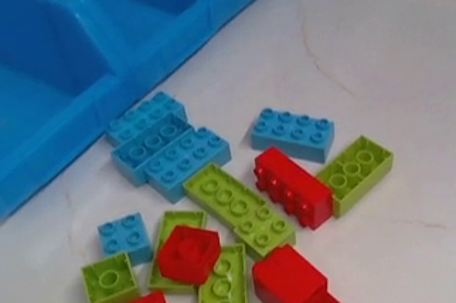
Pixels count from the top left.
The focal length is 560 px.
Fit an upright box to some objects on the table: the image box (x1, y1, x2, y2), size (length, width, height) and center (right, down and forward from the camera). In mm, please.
1. blue toy brick: [98, 214, 153, 266], [33, 33, 22], [-72, 66, 408] mm
2. blue toy brick: [146, 127, 231, 204], [65, 36, 22], [-32, 11, 452] mm
3. blue toy brick: [112, 113, 193, 185], [68, 34, 21], [-63, -2, 471] mm

